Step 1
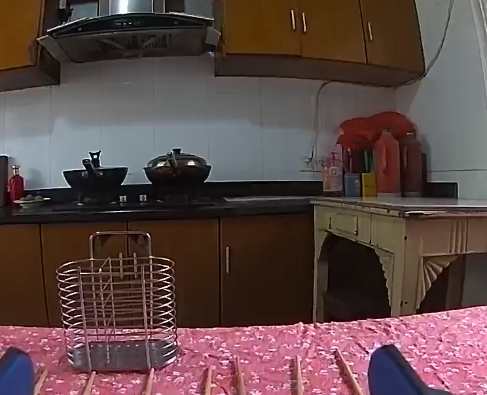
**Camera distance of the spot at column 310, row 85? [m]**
2.27 metres

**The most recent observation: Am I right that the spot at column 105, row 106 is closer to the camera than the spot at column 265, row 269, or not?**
No

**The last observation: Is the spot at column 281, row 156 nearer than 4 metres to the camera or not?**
Yes

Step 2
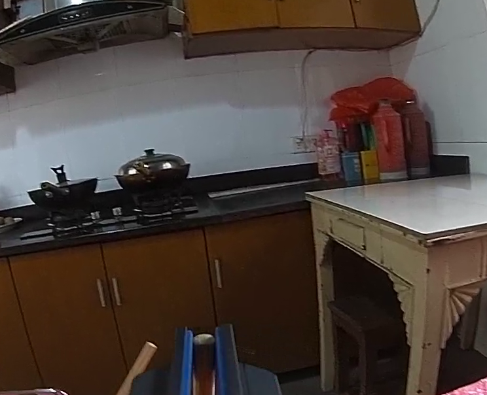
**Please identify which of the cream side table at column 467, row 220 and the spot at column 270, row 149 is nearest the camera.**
The cream side table at column 467, row 220

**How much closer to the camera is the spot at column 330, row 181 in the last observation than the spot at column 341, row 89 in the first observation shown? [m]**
0.41 metres

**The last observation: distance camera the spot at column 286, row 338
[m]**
1.52 metres

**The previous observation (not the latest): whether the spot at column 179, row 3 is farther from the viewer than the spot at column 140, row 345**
Yes

